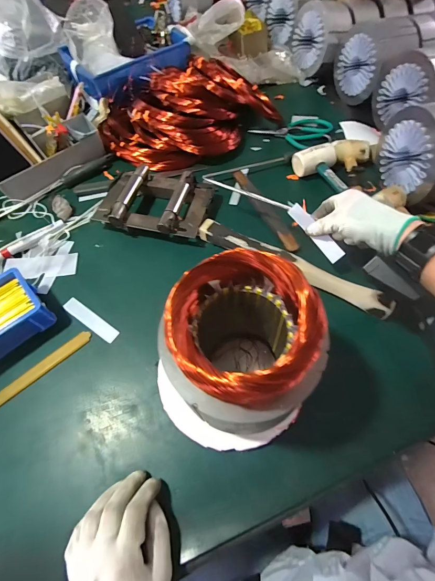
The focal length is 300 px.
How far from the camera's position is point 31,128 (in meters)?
0.60

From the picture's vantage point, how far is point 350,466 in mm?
358

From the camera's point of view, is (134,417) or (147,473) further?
(134,417)

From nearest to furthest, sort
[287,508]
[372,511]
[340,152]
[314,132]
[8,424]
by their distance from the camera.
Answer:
[287,508]
[8,424]
[372,511]
[340,152]
[314,132]

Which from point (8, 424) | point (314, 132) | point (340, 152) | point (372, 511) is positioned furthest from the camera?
point (314, 132)

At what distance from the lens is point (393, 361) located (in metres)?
0.40

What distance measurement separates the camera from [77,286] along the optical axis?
1.686 feet

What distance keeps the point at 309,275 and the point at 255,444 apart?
0.25m

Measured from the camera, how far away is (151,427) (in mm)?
395

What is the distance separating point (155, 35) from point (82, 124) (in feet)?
1.30

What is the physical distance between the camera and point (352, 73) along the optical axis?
714 mm

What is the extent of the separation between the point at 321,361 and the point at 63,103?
734 mm

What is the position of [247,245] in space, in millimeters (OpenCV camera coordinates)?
(51, -76, 492)

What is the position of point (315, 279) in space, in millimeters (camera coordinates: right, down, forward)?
(152, -18, 452)

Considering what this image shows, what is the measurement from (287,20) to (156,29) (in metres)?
0.36

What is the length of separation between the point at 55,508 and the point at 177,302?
311 millimetres

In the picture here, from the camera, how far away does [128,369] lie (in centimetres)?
44.1

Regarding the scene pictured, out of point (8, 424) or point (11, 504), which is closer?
point (11, 504)

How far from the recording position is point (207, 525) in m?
0.34

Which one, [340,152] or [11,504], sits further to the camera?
[340,152]

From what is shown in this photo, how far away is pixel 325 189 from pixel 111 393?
52.1 cm

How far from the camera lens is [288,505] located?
34.1 cm

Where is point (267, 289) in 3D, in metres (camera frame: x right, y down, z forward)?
(0.051, -0.001, 0.299)
